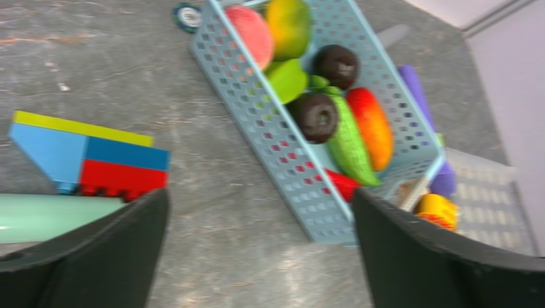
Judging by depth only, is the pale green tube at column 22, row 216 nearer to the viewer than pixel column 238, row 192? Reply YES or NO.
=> YES
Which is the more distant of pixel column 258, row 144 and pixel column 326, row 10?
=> pixel column 326, row 10
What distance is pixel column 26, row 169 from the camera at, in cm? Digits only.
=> 23.6
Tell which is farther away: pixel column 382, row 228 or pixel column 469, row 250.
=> pixel column 382, row 228
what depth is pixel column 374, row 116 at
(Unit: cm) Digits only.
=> 41.3
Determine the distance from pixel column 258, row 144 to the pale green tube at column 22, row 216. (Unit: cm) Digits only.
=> 21.0
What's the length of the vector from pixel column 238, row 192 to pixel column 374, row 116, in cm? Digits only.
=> 20.7
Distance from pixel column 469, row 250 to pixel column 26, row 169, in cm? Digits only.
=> 28.6
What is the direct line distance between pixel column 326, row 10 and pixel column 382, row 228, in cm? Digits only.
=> 38.5
